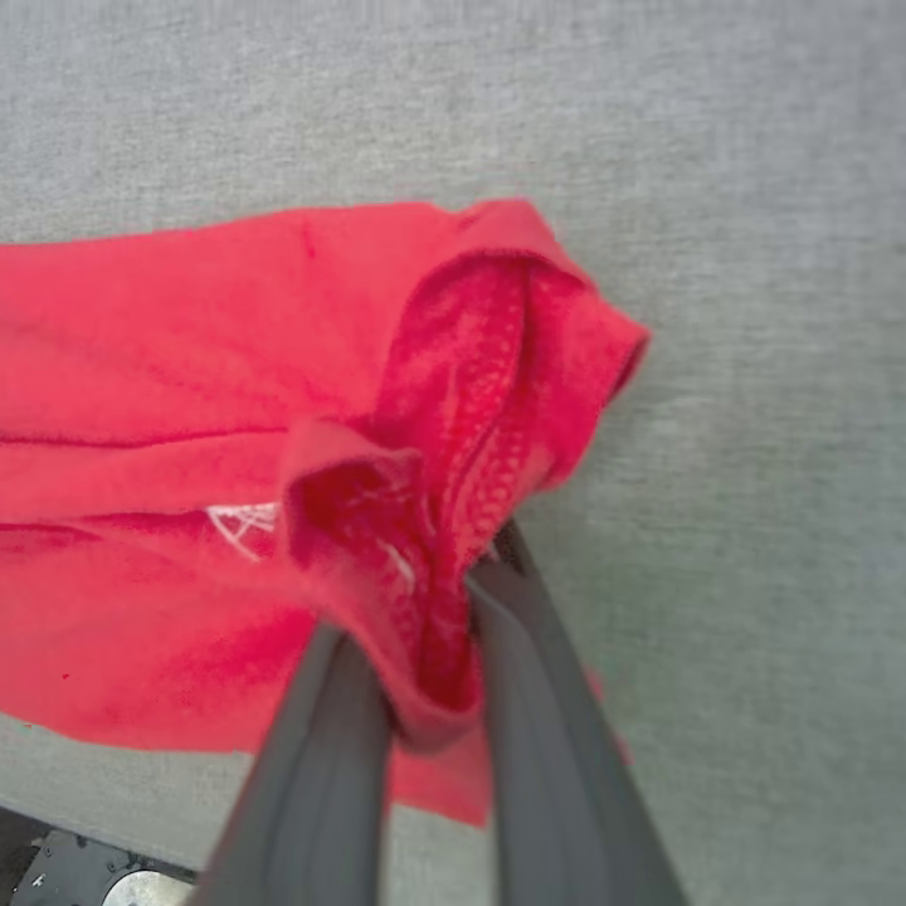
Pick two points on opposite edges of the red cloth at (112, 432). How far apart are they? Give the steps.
Actual size ≈ 13.5 cm
Edge pixels: (60, 731), (147, 234)
Size in the image = √((147 − 60)² + (731 − 234)²) = 505 px
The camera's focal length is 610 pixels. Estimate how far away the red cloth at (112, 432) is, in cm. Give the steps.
Depth = focal length × actual size ÷ size in the image = 610 × 13.5 ÷ 505 = 16.3 cm
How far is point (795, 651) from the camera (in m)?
0.12
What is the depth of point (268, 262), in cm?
13.9
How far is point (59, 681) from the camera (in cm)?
16.2
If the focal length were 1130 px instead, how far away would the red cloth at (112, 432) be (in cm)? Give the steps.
Depth = focal length × actual size ÷ size in the image = 1130 × 13.5 ÷ 505 = 30.2 cm
